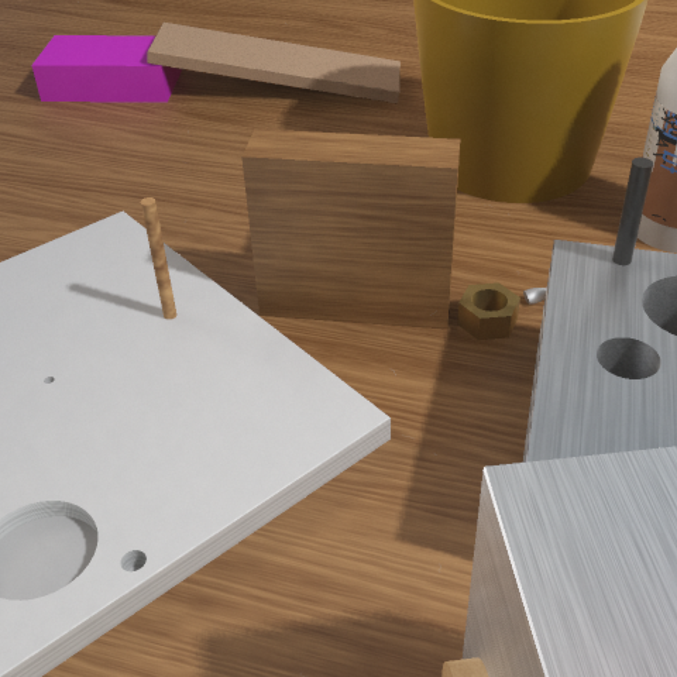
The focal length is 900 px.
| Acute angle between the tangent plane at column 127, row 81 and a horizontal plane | 90 degrees |
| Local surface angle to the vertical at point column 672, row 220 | 0 degrees |
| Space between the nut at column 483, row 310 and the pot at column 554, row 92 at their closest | 92 mm |
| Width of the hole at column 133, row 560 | 9 mm |
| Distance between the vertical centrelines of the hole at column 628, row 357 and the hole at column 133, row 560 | 185 mm |
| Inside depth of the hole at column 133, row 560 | 9 mm |
